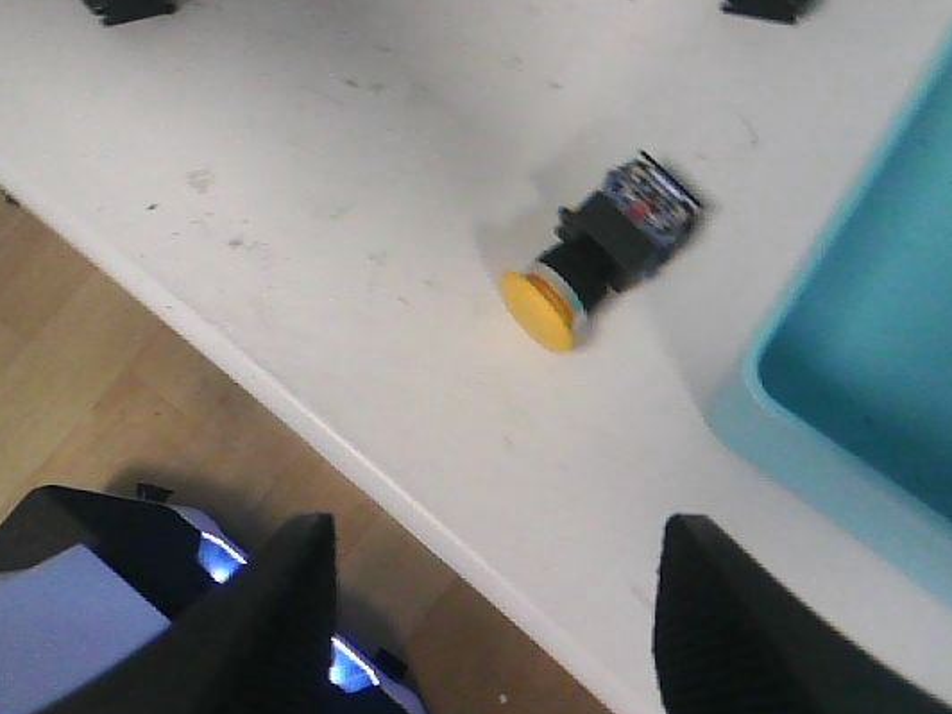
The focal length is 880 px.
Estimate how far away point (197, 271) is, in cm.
35.5
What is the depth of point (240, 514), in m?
1.05
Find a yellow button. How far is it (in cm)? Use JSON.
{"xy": [534, 301], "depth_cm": 31.7}
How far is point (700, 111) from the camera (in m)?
0.37
